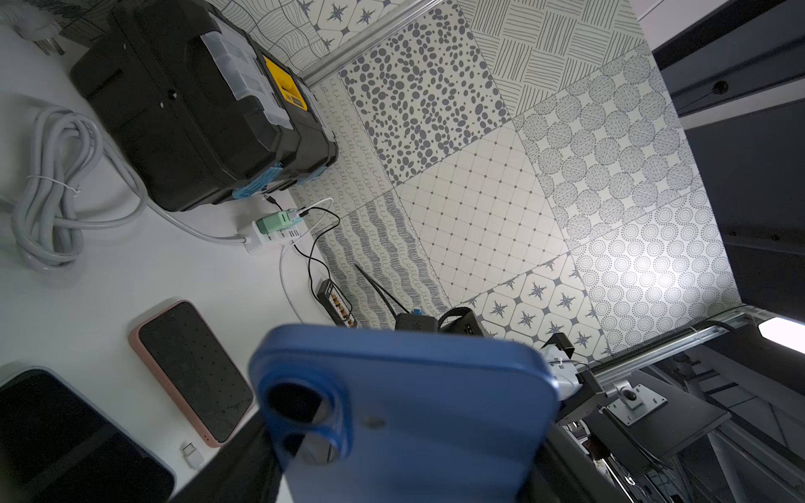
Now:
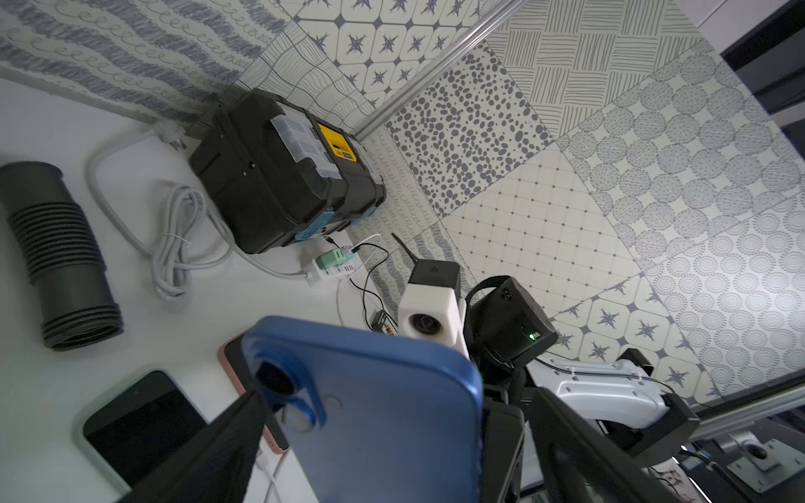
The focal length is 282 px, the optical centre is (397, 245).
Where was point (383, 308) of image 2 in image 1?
[329, 277]
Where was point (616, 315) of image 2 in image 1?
[544, 288]
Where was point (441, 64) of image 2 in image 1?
[406, 13]
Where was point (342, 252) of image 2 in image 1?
[288, 215]
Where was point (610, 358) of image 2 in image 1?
[535, 325]
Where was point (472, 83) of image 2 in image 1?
[437, 42]
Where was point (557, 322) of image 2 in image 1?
[495, 294]
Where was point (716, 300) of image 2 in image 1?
[620, 277]
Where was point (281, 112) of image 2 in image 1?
[215, 28]
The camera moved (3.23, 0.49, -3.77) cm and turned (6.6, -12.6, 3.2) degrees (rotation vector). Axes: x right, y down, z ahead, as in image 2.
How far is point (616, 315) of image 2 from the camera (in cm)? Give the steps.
Match in image 1: (544, 288)
Lens distortion: small
Without the rotation = (544, 288) rotated by (-6.6, 12.6, -3.2) degrees = (644, 320)
Parallax in x = 644 - 616 = 28 px
Pixels from centre = 644 - 397 = 247 px
Depth = (focal length * move right - pixels from centre * move ahead) / parallax = (282 * 3.23 - 247 * (-3.77)) / 28 = (910.86 - (-931.19)) / 28 = 1842.05 / 28 = 65.8 cm
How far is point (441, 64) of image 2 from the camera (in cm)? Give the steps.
Match in image 1: (406, 13)
Lens distortion: small, but non-square pixels can throw off triangulation
Depth ≈ 75.9 cm
